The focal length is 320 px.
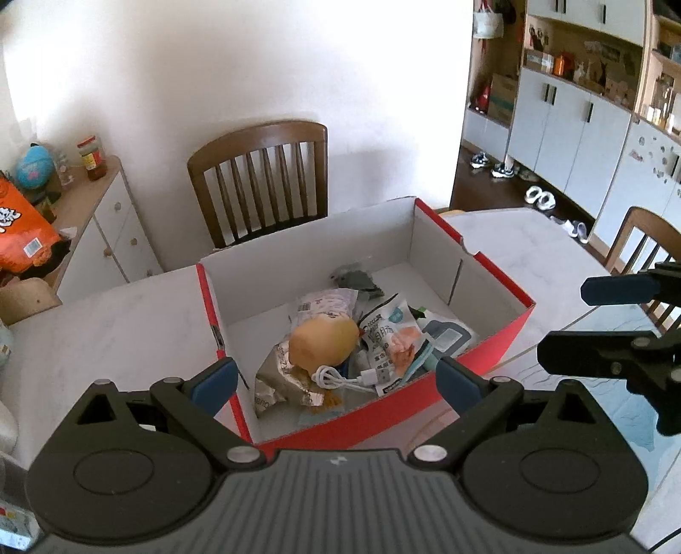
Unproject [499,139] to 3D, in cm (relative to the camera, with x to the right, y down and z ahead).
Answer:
(139.5, -124.0, 227.4)

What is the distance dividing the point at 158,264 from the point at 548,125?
2.549 meters

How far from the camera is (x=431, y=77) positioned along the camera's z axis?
37.77 inches

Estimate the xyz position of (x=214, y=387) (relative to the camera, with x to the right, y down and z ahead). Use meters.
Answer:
(-0.046, 0.039, 0.109)

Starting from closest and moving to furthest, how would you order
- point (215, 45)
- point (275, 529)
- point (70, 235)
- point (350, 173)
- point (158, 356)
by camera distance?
1. point (275, 529)
2. point (158, 356)
3. point (70, 235)
4. point (215, 45)
5. point (350, 173)

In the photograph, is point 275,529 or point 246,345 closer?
point 275,529

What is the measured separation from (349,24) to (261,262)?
898mm

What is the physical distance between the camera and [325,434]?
0.697 feet

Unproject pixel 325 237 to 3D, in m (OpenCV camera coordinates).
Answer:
(-0.014, -0.055, 0.372)

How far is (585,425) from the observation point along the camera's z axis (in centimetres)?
5.5

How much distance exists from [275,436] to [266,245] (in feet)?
0.663

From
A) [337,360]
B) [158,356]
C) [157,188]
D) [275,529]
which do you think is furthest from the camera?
[157,188]

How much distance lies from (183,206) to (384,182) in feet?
2.555

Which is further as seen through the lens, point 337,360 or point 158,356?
point 158,356

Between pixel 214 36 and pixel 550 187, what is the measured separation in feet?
8.192

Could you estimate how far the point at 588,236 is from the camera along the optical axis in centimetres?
168.9

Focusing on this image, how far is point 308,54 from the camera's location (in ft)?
2.631

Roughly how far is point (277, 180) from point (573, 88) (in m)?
2.044

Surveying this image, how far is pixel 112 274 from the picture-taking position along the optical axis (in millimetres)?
679

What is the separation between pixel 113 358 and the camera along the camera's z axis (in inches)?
13.73

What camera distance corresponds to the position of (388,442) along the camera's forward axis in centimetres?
28.5

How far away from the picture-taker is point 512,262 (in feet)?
1.521

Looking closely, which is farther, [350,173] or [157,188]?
[350,173]
